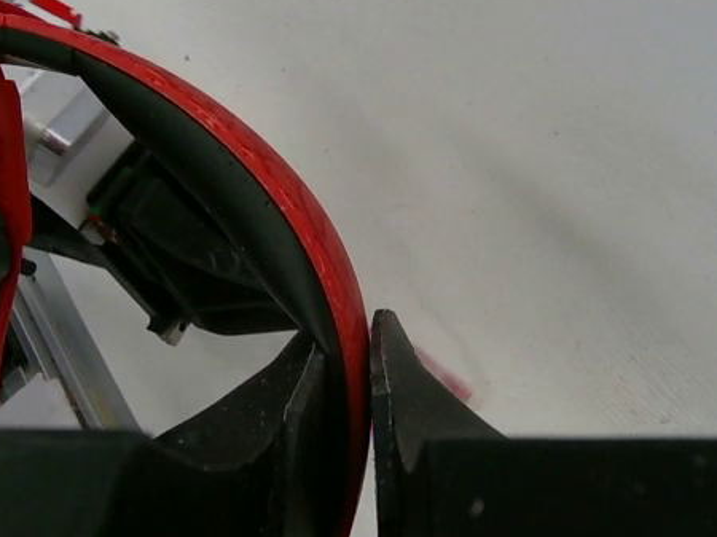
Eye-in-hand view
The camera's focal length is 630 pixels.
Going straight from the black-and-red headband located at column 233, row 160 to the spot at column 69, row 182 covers 17.5 cm.
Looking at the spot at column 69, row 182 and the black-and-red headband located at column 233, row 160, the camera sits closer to the black-and-red headband located at column 233, row 160.
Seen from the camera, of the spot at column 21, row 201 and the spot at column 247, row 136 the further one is the spot at column 21, row 201.
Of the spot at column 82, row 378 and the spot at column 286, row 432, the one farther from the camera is the spot at column 82, row 378.
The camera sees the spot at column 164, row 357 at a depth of 49.0 cm.
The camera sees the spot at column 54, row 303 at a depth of 54.5 cm.
